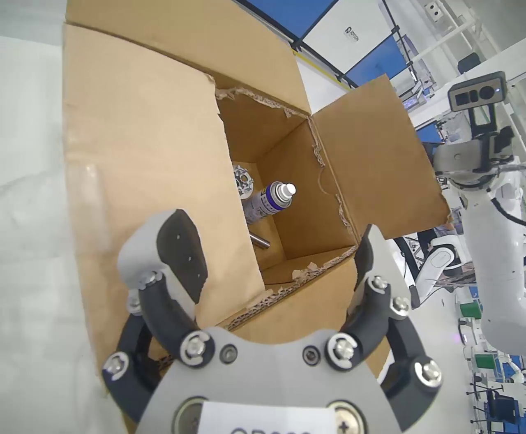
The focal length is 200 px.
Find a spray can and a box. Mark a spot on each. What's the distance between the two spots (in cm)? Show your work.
Spray can: pixel (273, 199), depth ≈ 29.4 cm
Box: pixel (156, 131), depth ≈ 13.8 cm
Offset in the image plane ≈ 9.5 cm
Depth offset = 29.4 - 13.8 = 15.6 cm
Distance = √(offset in the image plane² + depth offset²) = √(9.5² + 15.6²) = 18.3 cm
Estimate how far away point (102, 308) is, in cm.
9.4
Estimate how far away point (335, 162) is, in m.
0.322
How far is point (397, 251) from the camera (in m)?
1.676
